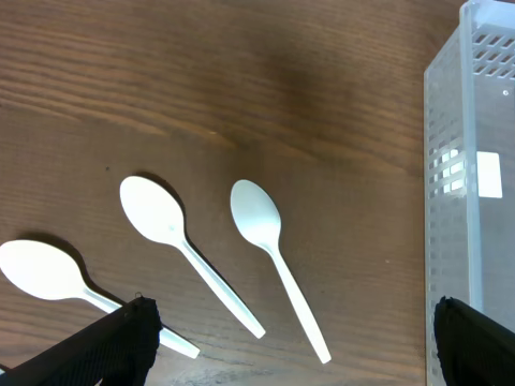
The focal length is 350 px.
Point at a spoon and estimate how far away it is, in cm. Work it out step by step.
Position in the image: (253, 209)
Opposite edges: (238, 181), (328, 360)
Span in the image = sqrt((328 - 238)^2 + (360 - 181)^2) = 200 px
Actual span: about 17.1 cm
Depth = focal length * actual span / span in the image = 350 * 17.1 / 200 = 29.9 cm
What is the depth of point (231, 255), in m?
0.30
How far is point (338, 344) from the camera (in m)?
0.29
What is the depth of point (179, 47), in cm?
32.7
